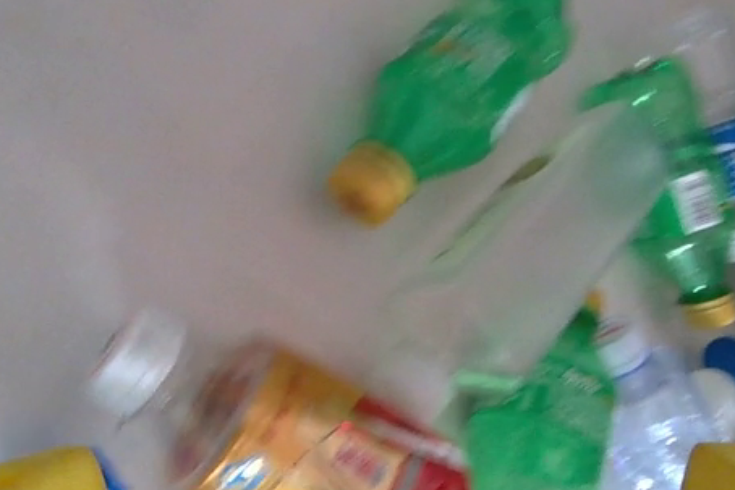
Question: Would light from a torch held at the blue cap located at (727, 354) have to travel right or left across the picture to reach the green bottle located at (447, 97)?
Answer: left

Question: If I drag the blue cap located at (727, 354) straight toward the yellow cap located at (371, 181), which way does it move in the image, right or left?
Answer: left

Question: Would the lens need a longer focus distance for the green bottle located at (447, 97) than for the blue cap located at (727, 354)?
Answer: no

